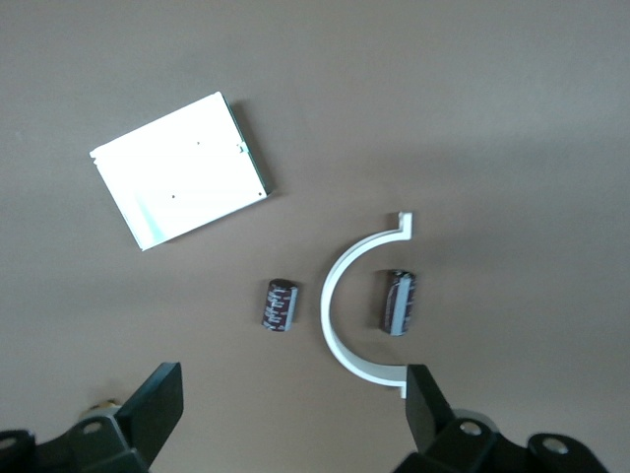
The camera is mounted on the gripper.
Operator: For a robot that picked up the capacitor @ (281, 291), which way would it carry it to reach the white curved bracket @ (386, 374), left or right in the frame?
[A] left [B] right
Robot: B
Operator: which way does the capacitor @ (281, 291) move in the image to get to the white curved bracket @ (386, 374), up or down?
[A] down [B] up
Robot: A
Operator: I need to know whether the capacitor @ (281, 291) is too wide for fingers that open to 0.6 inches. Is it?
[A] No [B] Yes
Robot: B
